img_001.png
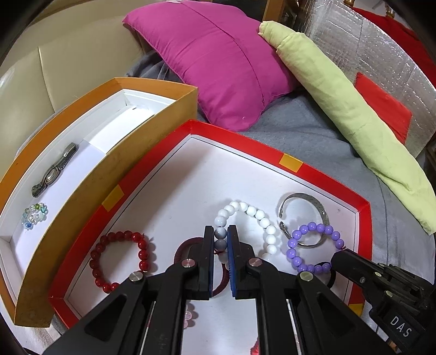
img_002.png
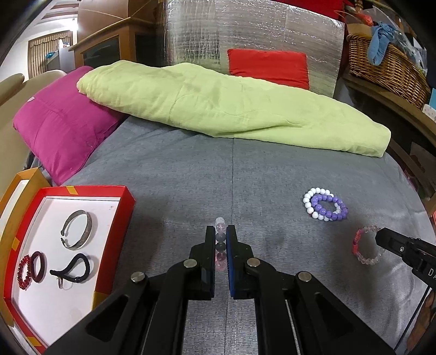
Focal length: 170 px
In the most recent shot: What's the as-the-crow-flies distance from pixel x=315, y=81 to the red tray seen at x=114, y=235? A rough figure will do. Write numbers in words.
One hundred three centimetres
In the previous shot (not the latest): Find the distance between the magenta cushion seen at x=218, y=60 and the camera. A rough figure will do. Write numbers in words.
Twenty-one centimetres
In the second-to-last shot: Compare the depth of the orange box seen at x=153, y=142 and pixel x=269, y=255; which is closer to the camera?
Pixel x=269, y=255
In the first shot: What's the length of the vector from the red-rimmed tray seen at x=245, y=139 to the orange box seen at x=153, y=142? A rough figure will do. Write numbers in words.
Ten centimetres
